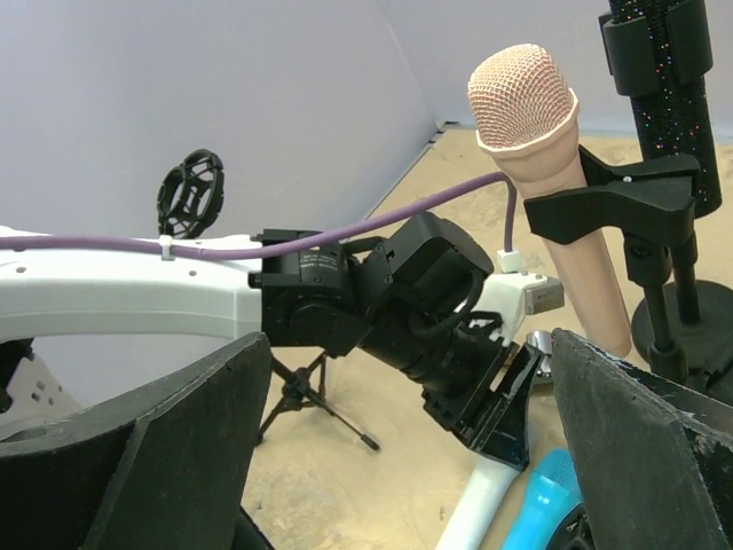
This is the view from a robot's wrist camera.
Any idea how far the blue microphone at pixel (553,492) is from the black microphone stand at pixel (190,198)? around 426 mm
